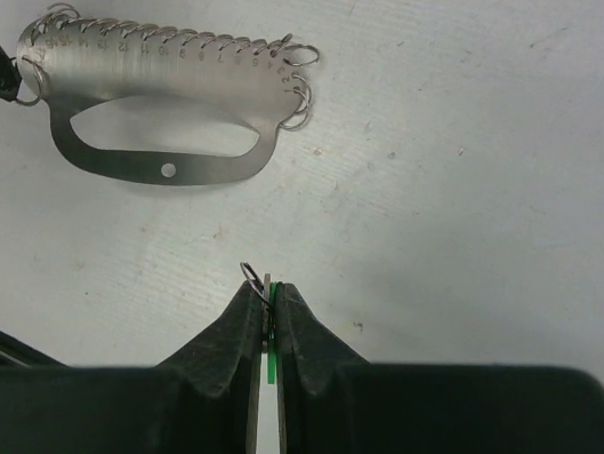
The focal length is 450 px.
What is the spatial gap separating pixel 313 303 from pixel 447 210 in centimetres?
9.4

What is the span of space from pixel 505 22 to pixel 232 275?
0.698ft

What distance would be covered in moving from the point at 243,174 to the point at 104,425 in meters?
0.252

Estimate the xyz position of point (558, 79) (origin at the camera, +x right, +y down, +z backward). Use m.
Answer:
(0.140, -0.080, -0.252)

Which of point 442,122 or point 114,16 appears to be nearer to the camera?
point 442,122

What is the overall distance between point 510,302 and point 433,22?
0.538 feet

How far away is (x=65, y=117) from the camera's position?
29.3 cm

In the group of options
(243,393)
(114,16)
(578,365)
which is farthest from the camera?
(114,16)

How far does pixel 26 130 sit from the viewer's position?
29.8cm

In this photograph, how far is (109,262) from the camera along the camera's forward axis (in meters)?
0.289

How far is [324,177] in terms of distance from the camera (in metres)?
0.269

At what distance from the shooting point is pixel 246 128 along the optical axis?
0.276 metres

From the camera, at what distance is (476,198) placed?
0.257 metres

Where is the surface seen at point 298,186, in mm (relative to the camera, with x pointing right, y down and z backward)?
(-2, -24, -272)

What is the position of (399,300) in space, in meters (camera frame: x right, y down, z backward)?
(0.056, 0.042, -0.263)

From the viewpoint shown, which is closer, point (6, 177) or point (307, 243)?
point (307, 243)

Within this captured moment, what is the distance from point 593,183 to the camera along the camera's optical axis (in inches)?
9.81

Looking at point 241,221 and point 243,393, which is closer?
point 243,393

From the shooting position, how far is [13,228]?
299mm

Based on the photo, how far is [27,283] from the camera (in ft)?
0.977

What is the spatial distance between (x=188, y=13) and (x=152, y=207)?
12.5 cm

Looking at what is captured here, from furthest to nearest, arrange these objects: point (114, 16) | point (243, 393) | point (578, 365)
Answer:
point (114, 16) → point (578, 365) → point (243, 393)

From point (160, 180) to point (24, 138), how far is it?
10.6cm
